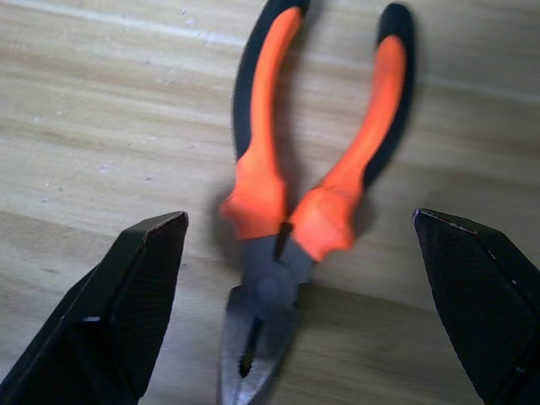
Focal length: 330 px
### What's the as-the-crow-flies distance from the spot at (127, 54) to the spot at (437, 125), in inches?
4.7

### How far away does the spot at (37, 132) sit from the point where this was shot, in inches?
4.9

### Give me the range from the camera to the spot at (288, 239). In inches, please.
4.1

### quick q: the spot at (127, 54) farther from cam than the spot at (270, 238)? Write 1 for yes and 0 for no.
1

